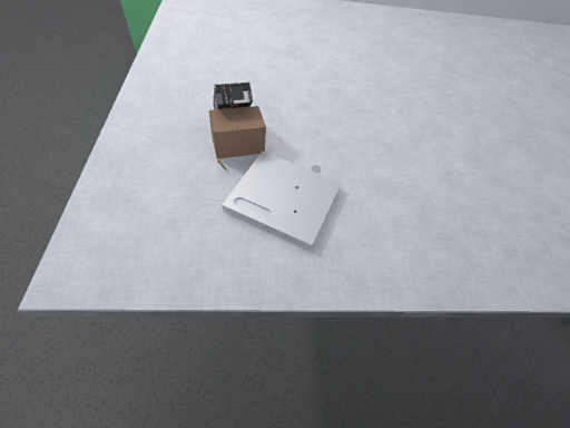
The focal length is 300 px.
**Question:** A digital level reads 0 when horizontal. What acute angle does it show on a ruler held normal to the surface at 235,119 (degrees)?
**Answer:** 90

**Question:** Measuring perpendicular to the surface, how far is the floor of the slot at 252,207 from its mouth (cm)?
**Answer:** 0.5

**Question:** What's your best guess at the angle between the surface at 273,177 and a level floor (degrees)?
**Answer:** 0

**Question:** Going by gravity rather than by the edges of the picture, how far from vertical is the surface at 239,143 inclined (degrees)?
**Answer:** 0

